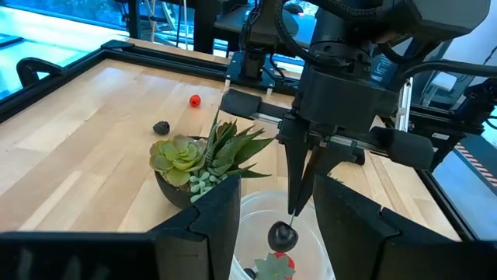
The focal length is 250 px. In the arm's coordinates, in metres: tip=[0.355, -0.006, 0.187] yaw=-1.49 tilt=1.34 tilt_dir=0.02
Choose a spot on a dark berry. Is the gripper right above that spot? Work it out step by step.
Dark berry: pixel (161, 127)
Going straight down, the gripper lands: below the picture
Error right in the picture ≈ -0.132 m
Error up in the picture ≈ 0.295 m
Picture right, in the arm's axes = (cos(yaw), sin(yaw)) = (cos(-1.49), sin(-1.49)) = (0.081, -0.997)
Picture up, in the arm's axes = (-sin(yaw), cos(yaw)) = (0.997, 0.081)
Move = error right * picture right + error up * picture up = -0.132 * (0.081, -0.997) + 0.295 * (0.997, 0.081) = (0.283, 0.155) m
Target = tip + move = (0.355, -0.006) + (0.283, 0.155) = (0.638, 0.149) m
Distance to move = sqrt(0.283^2 + 0.155^2) = 0.323 m
Lined up (within 0.02 m)? 0.323 >= 0.02, so no
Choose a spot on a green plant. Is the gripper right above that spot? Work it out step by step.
Green plant: pixel (203, 155)
Going straight down, the gripper lands: below the picture
Error right in the picture ≈ -0.044 m
Error up in the picture ≈ 0.155 m
Picture right, in the arm's axes = (cos(yaw), sin(yaw)) = (cos(-1.49), sin(-1.49)) = (0.081, -0.997)
Picture up, in the arm's axes = (-sin(yaw), cos(yaw)) = (0.997, 0.081)
Move = error right * picture right + error up * picture up = -0.044 * (0.081, -0.997) + 0.155 * (0.997, 0.081) = (0.151, 0.056) m
Target = tip + move = (0.355, -0.006) + (0.151, 0.056) = (0.506, 0.050) m
Distance to move = sqrt(0.151^2 + 0.056^2) = 0.161 m
Lined up (within 0.02 m)? 0.161 >= 0.02, so no
